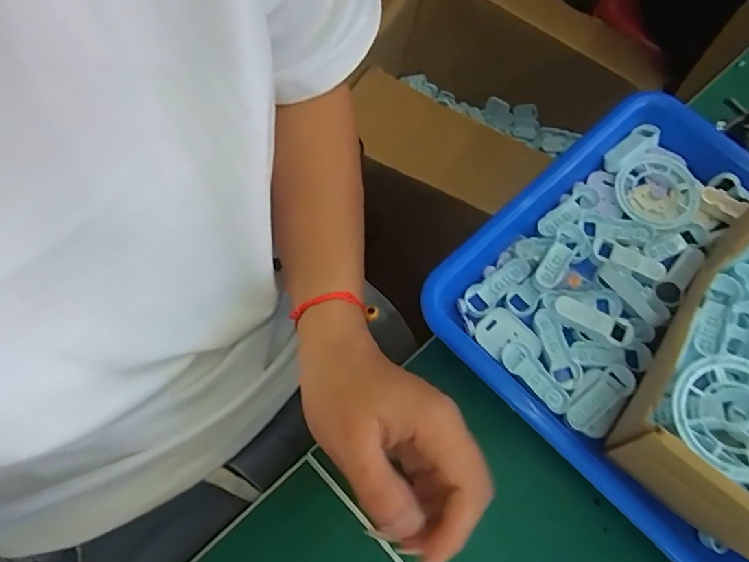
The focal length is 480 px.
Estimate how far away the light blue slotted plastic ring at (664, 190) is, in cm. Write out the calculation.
Endpoints: (614, 187), (702, 187)
Actual span ≈ 6.2 cm
Apparent span = 702 − 614 = 88 px
Depth = focal length × actual span / apparent span = 480 × 6.2 / 88 = 33.8 cm
